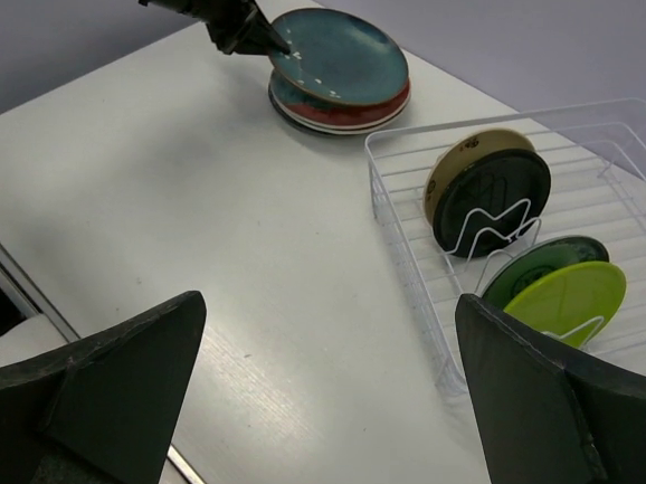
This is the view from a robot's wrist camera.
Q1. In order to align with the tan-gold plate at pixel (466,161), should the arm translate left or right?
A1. Right

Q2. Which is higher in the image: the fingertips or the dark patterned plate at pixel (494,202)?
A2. The dark patterned plate at pixel (494,202)

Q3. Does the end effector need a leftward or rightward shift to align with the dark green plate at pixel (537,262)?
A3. Right

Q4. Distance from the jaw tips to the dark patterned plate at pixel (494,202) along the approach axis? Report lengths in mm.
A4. 281 millimetres

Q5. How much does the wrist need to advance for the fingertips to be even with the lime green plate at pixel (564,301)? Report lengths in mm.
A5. 150 millimetres

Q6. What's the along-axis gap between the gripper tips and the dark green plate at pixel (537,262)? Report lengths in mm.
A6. 180 millimetres

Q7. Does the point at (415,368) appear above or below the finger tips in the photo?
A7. Below

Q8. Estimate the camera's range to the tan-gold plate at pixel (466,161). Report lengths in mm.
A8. 486 millimetres

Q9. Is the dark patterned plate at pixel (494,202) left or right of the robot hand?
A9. Right

